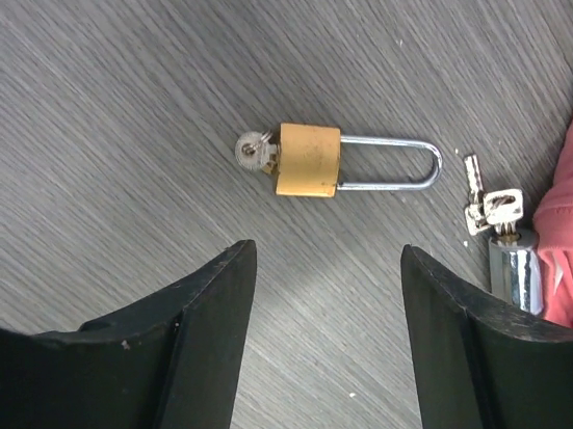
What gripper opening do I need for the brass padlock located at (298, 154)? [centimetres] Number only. 2.7
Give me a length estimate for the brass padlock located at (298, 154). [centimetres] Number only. 9.4
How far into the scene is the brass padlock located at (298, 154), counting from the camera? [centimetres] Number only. 16.8
